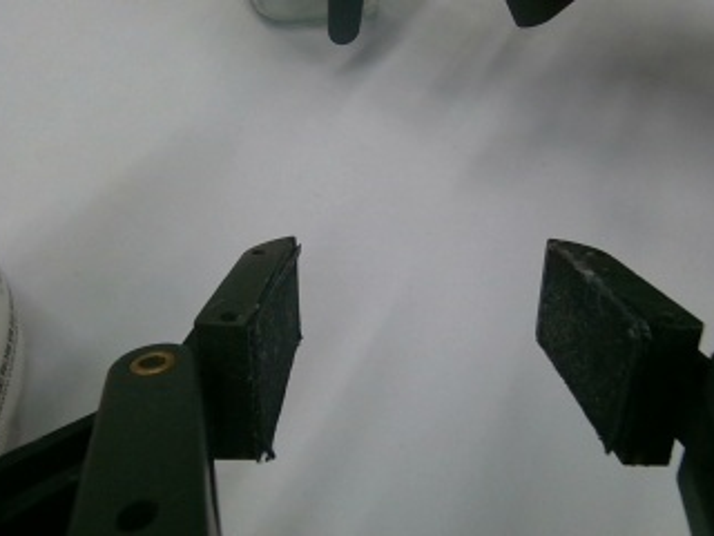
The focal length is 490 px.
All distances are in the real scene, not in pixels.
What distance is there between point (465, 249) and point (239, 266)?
13.7 cm

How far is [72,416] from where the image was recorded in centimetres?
16.2

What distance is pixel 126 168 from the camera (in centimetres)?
20.6

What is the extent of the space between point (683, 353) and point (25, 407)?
185mm

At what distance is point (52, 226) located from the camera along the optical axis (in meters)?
0.190

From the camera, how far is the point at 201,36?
24.4cm

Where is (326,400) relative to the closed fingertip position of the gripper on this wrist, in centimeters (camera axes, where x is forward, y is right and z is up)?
(6.3, -2.4, -4.6)

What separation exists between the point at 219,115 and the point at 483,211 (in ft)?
0.421

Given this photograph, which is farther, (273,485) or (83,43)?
(83,43)

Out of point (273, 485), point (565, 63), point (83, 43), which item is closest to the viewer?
point (273, 485)

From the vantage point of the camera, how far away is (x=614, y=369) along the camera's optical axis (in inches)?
2.95

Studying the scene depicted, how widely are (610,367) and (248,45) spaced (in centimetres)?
23.2

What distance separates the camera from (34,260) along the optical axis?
0.184 metres

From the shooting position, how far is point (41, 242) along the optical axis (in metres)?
0.187

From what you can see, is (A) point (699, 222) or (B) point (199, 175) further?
(A) point (699, 222)

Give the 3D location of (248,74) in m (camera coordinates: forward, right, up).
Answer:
(0.237, -0.052, 0.094)

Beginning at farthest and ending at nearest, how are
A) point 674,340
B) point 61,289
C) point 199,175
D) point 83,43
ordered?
1. point 83,43
2. point 199,175
3. point 61,289
4. point 674,340

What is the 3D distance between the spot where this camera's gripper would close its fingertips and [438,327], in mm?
86

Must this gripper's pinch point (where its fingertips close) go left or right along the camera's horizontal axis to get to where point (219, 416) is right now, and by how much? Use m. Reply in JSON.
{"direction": "left", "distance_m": 0.035}

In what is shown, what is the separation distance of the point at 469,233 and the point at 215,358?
0.159m

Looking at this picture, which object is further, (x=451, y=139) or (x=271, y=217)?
(x=451, y=139)

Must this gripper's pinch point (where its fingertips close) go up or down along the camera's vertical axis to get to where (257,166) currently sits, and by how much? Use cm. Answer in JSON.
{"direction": "up", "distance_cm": 4.7}

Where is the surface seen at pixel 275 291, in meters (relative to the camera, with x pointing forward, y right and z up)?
(0.086, -0.014, -0.004)

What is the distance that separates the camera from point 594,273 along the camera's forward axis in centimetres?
8.3

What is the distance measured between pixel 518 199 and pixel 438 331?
8.0cm

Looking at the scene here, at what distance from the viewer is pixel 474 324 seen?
0.195 m

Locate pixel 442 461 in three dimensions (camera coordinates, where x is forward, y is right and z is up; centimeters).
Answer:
(17.0, 3.1, -6.8)
